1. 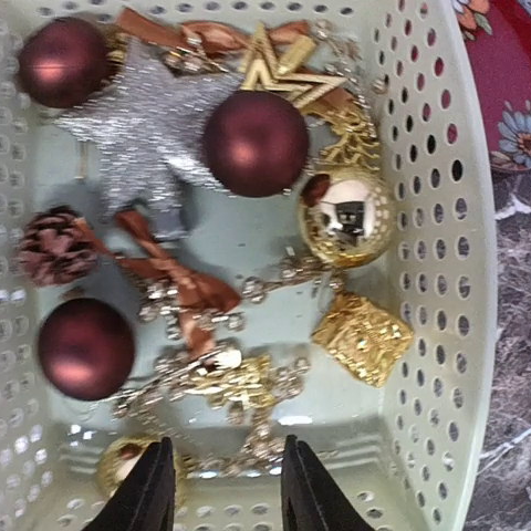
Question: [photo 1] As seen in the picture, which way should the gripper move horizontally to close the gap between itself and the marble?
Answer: right

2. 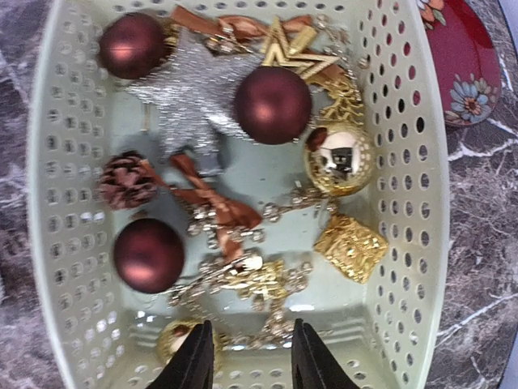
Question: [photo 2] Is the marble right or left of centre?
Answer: right

